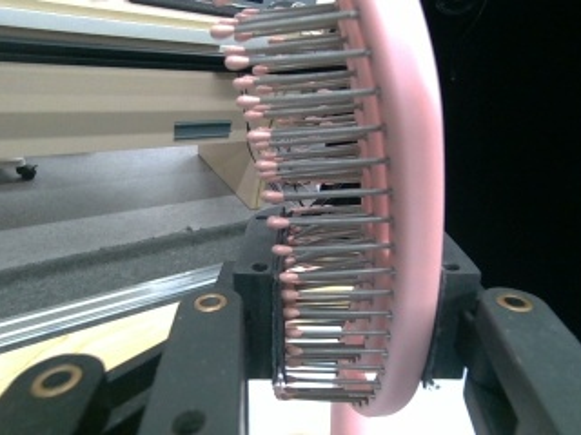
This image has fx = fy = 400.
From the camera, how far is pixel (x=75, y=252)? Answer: 1328 mm
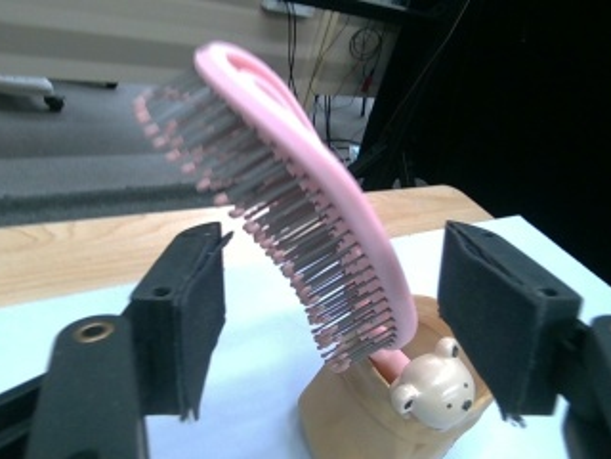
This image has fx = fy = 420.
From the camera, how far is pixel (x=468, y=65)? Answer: 1367 mm
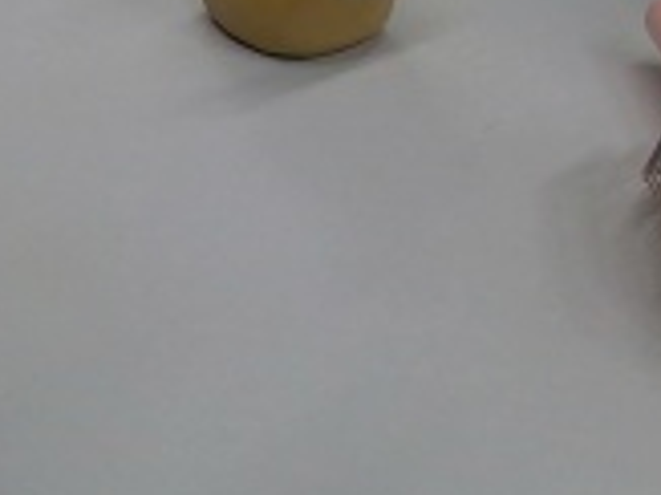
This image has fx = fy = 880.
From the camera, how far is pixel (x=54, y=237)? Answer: 247 mm
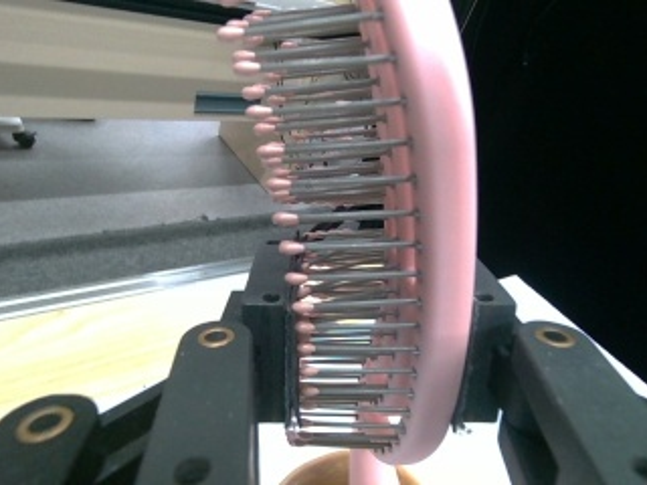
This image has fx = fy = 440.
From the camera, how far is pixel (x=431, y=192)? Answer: 68 mm
